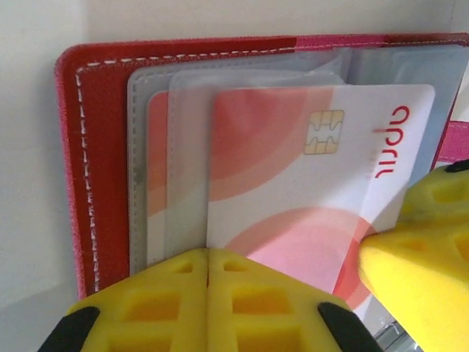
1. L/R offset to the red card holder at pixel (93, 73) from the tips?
For the red card holder at pixel (93, 73): 2 cm left.
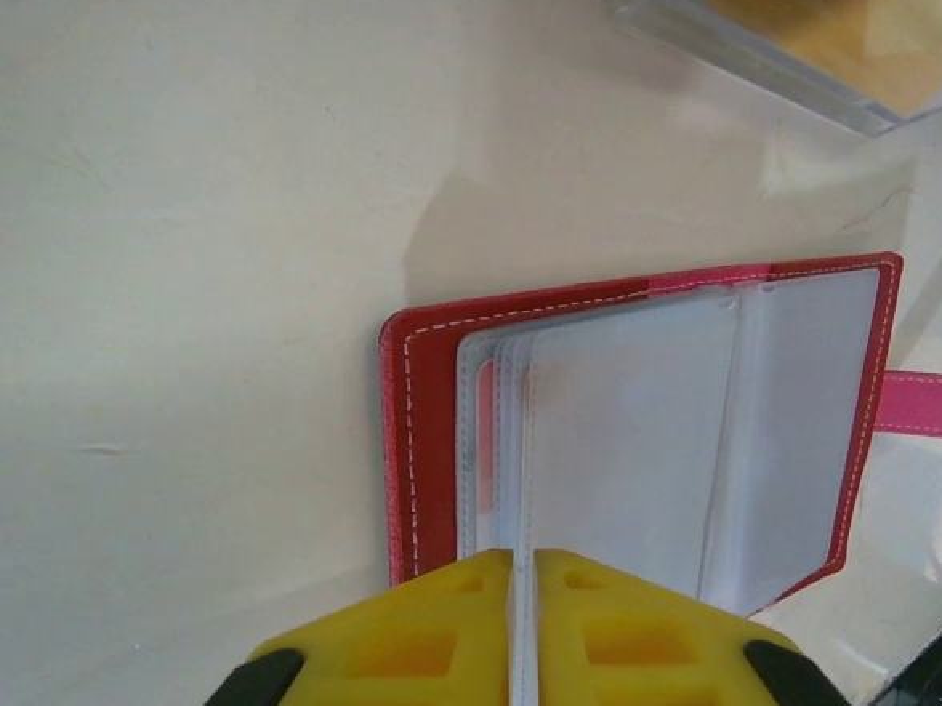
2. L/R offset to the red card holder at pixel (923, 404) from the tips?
For the red card holder at pixel (923, 404): 13 cm right.
